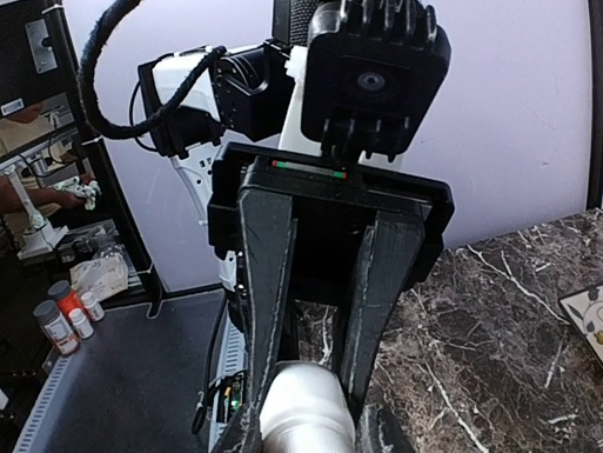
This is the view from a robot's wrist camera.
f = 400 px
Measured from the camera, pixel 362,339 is 12.6 centimeters away.
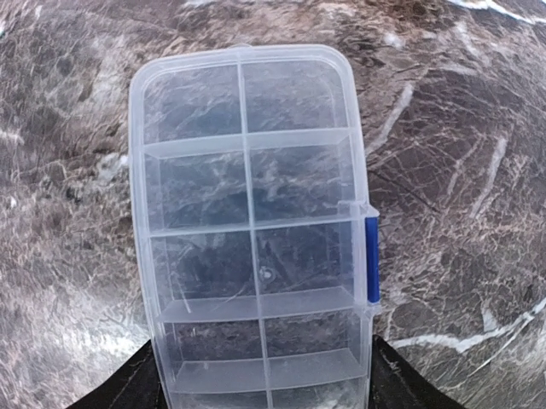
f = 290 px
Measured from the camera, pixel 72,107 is 9.4 centimeters away.
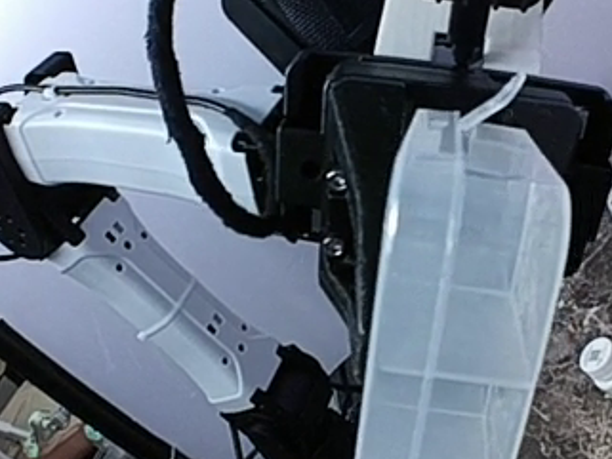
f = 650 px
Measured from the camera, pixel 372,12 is 23.8 centimeters away.
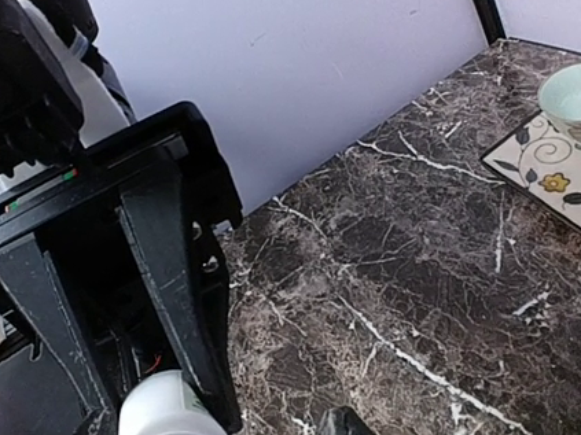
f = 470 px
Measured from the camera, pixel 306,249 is 60.9 centimeters away.
